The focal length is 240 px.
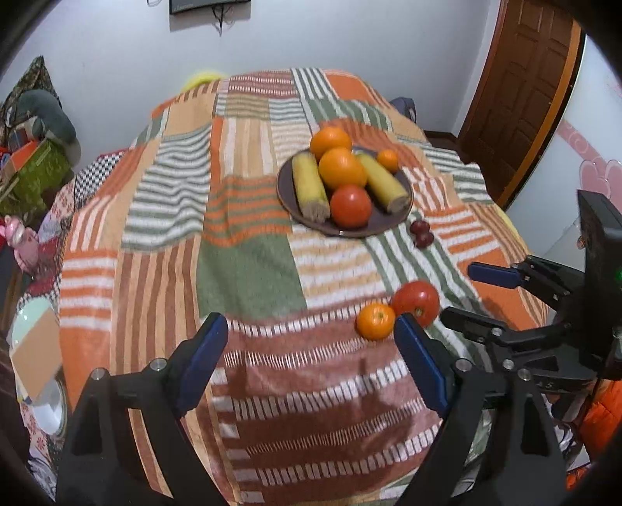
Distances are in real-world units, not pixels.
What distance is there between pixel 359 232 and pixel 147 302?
252mm

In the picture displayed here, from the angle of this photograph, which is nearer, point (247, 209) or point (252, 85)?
point (247, 209)

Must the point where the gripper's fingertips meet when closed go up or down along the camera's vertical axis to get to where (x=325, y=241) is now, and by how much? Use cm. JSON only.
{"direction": "up", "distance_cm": 4.6}

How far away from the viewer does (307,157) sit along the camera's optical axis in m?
0.319

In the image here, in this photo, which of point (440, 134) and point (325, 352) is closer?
point (325, 352)

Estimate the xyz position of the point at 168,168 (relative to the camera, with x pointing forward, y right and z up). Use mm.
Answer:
(330, -239, 138)

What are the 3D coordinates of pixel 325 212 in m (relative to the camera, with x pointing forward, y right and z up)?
(0.279, 0.016, 0.046)

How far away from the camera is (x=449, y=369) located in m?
0.066

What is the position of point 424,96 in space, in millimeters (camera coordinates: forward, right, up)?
(1448, 896, 1228)

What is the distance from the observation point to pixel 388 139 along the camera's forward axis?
1.571ft

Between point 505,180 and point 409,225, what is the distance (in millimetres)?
1957

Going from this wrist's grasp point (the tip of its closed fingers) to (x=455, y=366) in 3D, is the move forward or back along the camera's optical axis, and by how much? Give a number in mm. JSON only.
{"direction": "back", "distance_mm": 64}

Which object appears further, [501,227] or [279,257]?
[501,227]

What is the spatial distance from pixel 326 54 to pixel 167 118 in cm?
113.5

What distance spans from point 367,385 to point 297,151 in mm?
360

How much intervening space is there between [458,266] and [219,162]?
1.225 ft

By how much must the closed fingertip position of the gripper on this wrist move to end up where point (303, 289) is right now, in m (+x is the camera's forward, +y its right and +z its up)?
(0.098, -0.008, -0.002)

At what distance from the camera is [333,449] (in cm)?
13.4

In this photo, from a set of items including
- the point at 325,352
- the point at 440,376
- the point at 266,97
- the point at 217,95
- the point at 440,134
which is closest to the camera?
the point at 440,376

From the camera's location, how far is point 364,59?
1111 mm

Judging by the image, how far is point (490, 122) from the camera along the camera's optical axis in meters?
1.371

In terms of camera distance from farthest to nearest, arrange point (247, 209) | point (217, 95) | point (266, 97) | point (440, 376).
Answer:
1. point (266, 97)
2. point (217, 95)
3. point (247, 209)
4. point (440, 376)

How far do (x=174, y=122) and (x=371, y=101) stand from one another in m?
0.513

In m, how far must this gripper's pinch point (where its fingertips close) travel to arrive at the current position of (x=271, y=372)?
0.076

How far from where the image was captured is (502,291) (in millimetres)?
242

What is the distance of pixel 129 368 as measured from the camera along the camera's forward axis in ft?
0.530

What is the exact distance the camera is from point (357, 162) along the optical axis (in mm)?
288
